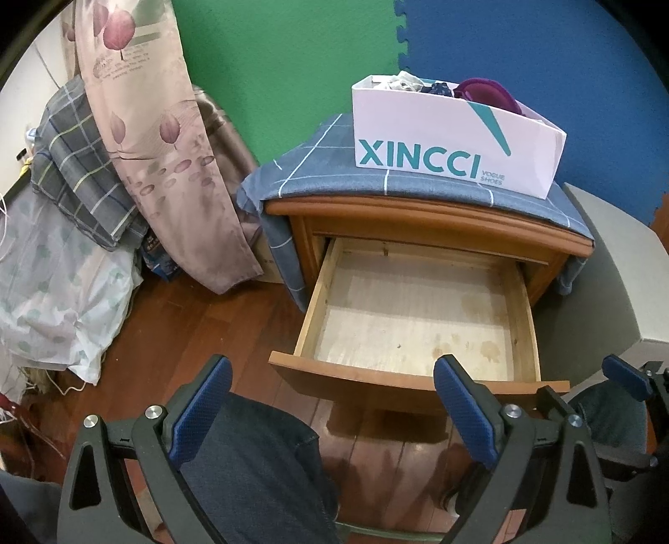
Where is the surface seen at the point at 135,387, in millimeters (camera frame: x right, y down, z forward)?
(-672, 352, 632)

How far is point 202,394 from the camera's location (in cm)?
7.9

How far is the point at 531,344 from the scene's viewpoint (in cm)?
30.7

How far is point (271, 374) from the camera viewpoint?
2.163ft

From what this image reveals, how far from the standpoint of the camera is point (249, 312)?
0.79m

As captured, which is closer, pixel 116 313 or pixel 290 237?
pixel 290 237

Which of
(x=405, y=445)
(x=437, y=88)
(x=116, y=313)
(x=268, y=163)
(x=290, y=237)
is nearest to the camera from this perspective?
(x=437, y=88)

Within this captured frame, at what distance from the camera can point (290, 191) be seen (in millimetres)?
298

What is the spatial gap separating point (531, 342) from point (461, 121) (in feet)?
1.10

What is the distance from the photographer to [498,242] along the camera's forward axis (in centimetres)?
30.7

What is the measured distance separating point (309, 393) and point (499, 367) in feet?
1.04

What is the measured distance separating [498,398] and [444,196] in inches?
9.51

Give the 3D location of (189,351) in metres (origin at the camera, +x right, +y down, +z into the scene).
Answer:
(-0.464, 0.216, 0.718)

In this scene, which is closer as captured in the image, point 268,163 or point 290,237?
point 290,237

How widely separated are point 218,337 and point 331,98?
76.8cm

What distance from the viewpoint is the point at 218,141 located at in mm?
661

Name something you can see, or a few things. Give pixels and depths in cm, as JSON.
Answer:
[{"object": "floral curtain", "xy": [159, 147], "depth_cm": 49.2}, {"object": "blue checked cloth", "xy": [318, 168], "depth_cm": 33.7}, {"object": "white XINCCI shoebox", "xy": [439, 142], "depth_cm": 27.2}]

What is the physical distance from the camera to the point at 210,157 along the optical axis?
0.57 meters
